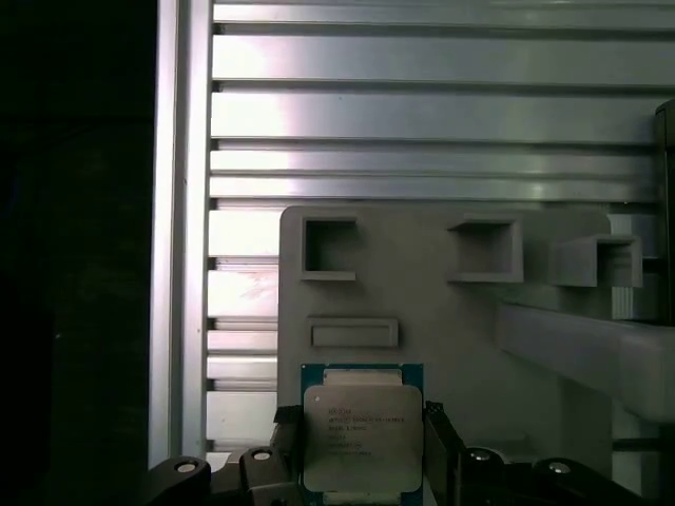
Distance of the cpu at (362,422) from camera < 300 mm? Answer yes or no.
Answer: Yes
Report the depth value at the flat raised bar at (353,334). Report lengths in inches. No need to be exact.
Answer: Around 10 in
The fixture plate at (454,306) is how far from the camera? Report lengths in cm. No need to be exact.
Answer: Around 27 cm
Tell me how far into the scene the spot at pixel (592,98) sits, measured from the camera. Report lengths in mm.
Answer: Around 283 mm
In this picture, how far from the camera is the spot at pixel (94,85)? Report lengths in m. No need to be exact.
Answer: Around 1.11 m
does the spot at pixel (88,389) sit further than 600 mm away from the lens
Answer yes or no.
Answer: Yes
